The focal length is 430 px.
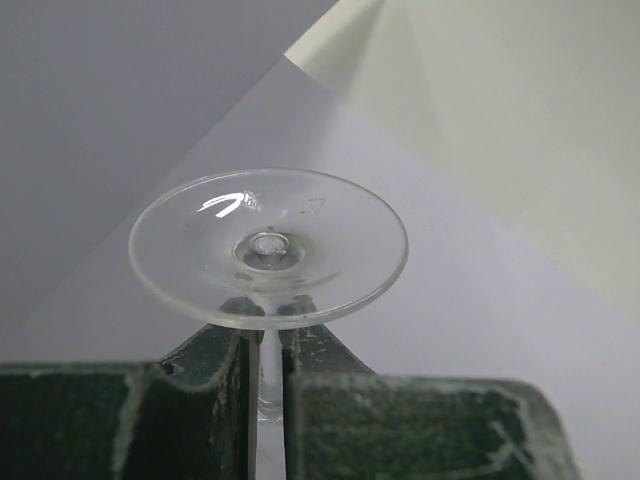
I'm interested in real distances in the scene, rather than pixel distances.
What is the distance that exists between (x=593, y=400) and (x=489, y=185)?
0.410 meters

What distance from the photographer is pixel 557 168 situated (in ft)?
2.821

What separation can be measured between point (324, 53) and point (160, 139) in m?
0.438

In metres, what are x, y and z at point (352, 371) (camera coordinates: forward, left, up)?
(0.080, -0.006, -0.024)

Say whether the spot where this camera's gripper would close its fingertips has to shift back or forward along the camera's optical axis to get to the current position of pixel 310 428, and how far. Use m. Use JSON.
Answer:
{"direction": "back", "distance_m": 0.117}

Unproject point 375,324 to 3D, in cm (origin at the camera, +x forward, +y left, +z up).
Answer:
(70.8, -8.9, -13.7)

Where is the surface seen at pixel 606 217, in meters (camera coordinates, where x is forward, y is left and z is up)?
(0.828, -0.531, 0.042)

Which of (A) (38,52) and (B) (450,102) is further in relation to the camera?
(B) (450,102)

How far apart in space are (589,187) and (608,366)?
35.2 centimetres

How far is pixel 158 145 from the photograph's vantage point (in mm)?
755

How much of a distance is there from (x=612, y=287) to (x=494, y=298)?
262mm

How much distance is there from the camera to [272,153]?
31.87 inches

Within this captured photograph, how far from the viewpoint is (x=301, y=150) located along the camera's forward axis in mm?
805

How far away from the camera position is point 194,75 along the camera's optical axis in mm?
716

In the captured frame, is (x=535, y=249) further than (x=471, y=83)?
No

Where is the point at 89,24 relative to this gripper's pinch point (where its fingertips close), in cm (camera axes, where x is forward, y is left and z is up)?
(37.5, 27.5, 29.0)

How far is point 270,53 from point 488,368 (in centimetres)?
68.2

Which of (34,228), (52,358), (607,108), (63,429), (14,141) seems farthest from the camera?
(607,108)

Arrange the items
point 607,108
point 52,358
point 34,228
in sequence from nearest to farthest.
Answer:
point 34,228, point 52,358, point 607,108

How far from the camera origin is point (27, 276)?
71.5 centimetres

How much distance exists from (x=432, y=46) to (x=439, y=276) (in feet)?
1.756

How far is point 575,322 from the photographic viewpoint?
2.236 feet

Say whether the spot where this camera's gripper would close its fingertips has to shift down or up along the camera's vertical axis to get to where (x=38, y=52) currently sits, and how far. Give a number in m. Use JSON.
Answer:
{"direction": "up", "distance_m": 0.245}

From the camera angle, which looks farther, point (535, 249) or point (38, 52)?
point (535, 249)

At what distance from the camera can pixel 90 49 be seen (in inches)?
21.47

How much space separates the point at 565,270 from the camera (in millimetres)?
705

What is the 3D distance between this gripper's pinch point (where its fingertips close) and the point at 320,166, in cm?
66.2
